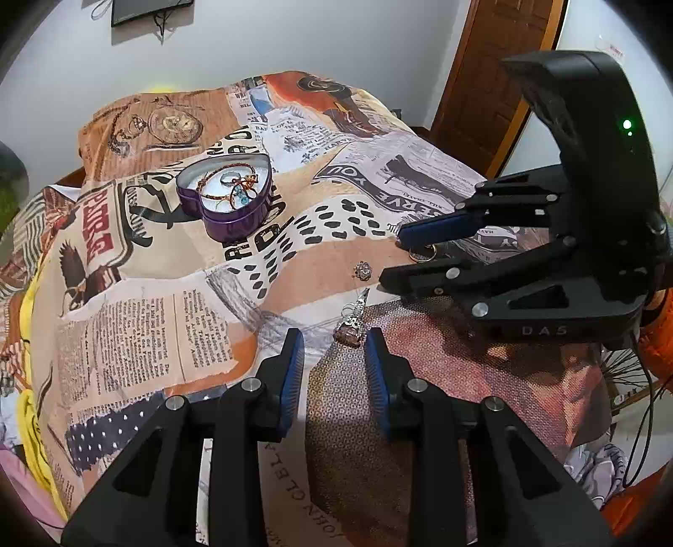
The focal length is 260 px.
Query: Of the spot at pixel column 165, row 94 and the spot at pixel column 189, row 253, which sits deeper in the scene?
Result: spot at pixel column 165, row 94
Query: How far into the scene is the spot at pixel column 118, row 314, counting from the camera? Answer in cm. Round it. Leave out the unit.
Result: 14
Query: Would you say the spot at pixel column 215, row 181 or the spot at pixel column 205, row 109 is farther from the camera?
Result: spot at pixel column 205, row 109
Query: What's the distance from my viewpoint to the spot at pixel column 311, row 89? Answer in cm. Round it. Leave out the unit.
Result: 58
